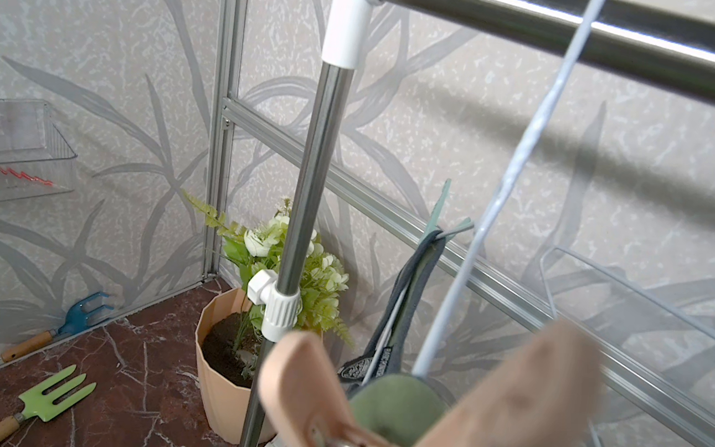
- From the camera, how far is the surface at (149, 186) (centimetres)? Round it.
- ~69 cm
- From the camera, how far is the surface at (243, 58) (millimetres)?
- ~682 mm
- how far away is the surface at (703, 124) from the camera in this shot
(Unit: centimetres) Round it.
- ~37 cm
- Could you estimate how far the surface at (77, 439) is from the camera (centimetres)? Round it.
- ~50 cm
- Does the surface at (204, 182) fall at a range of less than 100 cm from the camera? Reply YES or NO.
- YES
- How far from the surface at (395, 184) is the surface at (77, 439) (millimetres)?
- ~605 mm
